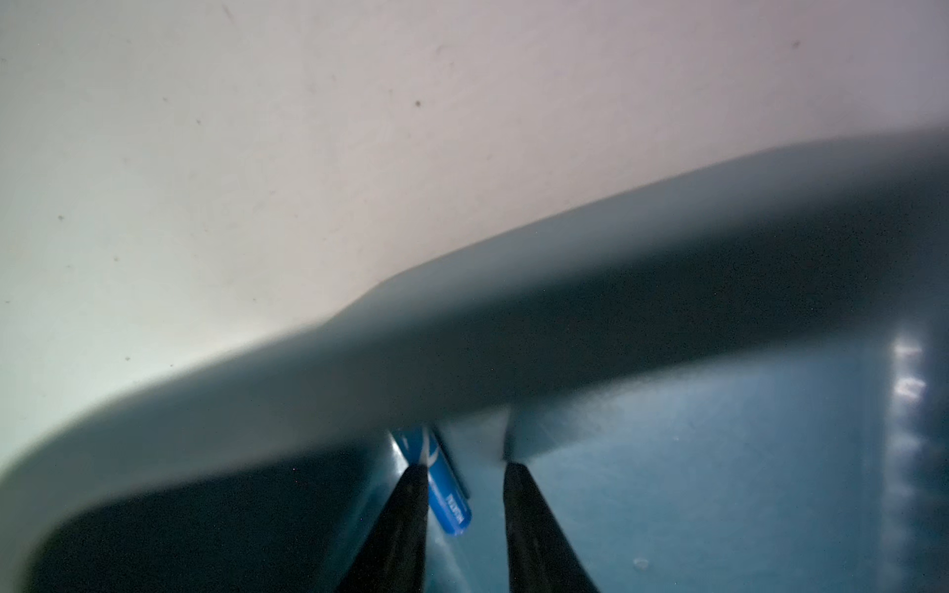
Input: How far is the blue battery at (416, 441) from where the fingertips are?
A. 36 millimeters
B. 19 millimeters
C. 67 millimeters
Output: B
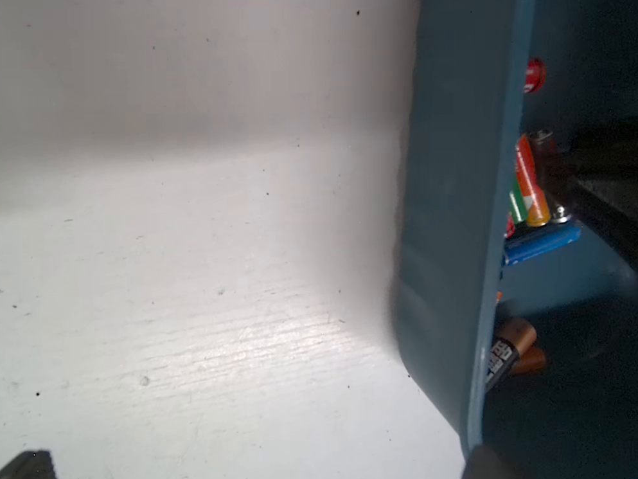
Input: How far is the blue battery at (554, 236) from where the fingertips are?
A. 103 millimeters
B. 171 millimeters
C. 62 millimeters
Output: B
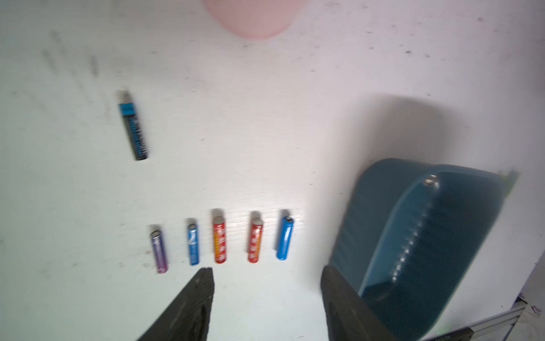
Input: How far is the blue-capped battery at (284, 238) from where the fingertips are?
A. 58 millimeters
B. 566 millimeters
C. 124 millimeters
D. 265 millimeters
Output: C
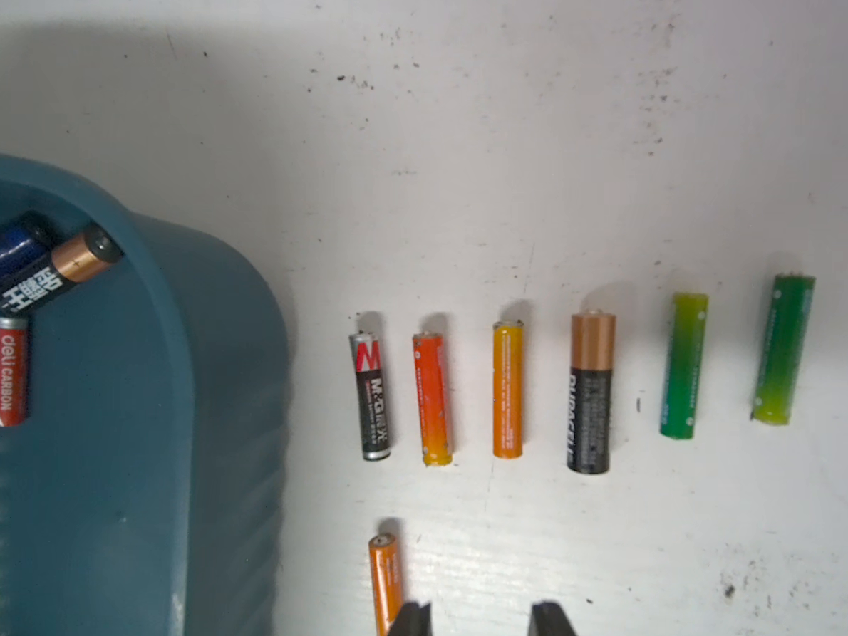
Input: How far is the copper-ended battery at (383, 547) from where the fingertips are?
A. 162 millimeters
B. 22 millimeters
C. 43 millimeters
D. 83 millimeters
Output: D
